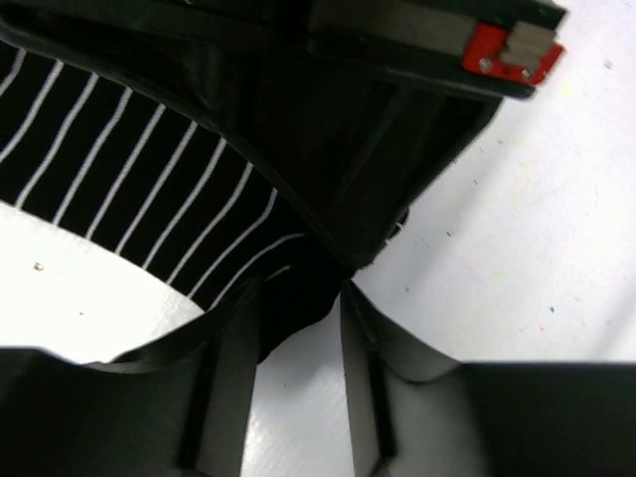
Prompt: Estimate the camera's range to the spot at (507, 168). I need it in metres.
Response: 0.166 metres

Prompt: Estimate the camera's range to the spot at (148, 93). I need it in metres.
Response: 0.078 metres

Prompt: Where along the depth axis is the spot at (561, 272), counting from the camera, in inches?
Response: 6.9 inches

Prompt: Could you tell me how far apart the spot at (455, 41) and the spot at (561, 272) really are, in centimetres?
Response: 14.6 centimetres

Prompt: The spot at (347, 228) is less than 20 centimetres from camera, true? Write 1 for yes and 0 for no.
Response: 1

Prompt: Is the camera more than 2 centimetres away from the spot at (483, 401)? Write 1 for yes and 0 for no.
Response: 1

